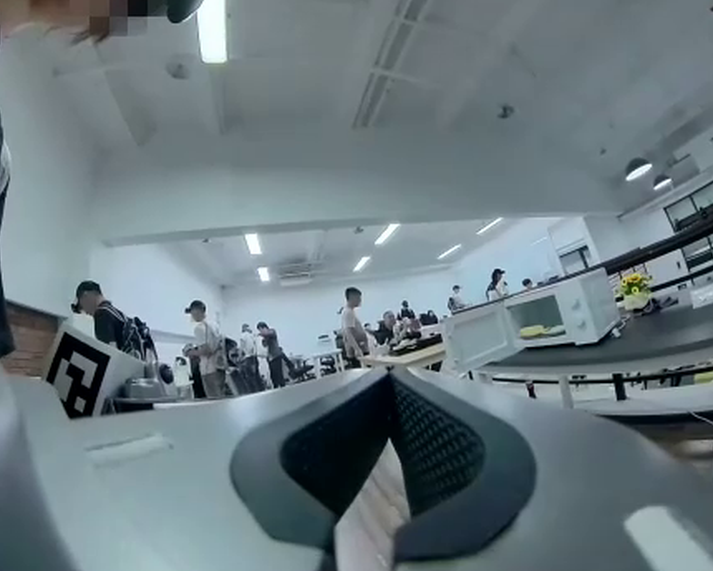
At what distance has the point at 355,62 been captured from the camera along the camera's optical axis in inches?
72.64

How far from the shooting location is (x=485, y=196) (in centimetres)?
303.4

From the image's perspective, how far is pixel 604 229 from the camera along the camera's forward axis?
13.451ft

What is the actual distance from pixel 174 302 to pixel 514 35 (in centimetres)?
645.5

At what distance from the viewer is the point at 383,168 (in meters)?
2.728

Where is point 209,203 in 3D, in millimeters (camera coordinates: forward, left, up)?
(2203, 1427, 738)

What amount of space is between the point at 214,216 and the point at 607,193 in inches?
298.68

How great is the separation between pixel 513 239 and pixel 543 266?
95.1 cm

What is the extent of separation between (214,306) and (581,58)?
8475mm

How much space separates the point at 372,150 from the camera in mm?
2729

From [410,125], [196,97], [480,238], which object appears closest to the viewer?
[196,97]

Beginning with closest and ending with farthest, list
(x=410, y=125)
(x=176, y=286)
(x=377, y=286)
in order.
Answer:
(x=410, y=125), (x=176, y=286), (x=377, y=286)

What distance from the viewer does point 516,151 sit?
3.334m

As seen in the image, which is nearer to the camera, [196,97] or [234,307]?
[196,97]

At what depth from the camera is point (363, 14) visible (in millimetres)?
1398

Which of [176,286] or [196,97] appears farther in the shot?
[176,286]

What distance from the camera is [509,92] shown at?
2.311 metres

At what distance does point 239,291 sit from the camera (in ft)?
20.622

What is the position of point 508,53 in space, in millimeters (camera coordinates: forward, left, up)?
(1798, -1665, 2614)

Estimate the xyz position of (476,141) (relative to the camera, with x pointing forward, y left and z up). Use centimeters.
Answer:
(315.1, -180.6, 217.6)

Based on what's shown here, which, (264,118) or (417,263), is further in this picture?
(417,263)

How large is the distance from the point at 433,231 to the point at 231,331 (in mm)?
5461

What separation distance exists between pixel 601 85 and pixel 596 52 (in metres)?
0.662
